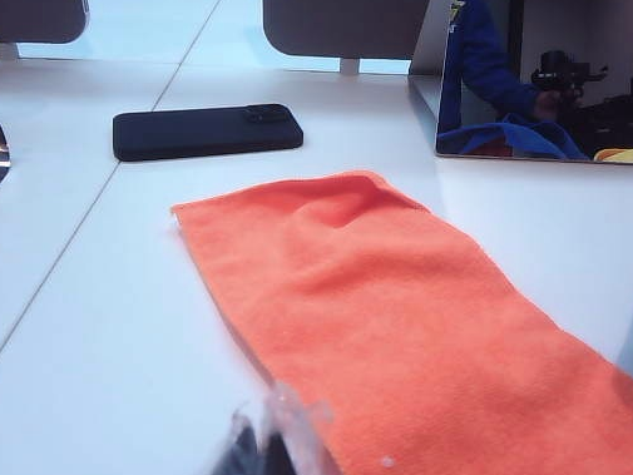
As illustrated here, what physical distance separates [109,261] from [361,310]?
0.163 metres

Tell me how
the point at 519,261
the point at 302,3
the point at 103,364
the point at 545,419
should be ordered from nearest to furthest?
the point at 545,419 → the point at 103,364 → the point at 519,261 → the point at 302,3

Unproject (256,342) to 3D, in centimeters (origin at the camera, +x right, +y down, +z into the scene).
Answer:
(-3.0, 5.3, 28.9)

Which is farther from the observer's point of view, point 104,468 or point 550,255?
point 550,255

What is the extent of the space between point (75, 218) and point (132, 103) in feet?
0.702

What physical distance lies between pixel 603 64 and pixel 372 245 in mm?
285

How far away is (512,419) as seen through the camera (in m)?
0.253

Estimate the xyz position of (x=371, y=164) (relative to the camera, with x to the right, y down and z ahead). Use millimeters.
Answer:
(47, -61, 478)

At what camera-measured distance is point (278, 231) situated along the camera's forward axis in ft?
1.239

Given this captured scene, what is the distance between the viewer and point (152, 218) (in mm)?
397

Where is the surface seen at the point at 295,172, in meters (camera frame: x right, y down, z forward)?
(-0.017, -0.053, 0.463)

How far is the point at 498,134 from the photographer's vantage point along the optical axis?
491 millimetres

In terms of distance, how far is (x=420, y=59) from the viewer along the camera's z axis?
642 mm

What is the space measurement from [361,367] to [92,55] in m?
0.579

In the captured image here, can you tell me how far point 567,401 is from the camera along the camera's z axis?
0.265 metres

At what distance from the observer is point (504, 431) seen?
0.247 metres

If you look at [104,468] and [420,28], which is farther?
[420,28]

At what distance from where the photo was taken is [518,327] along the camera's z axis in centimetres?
29.9

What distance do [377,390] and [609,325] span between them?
15.6 cm

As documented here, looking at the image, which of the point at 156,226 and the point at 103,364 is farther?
the point at 156,226

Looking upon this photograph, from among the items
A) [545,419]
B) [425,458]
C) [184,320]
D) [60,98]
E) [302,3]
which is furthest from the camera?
[302,3]

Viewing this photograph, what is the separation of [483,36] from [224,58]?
345mm

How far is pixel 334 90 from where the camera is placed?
2.043 ft
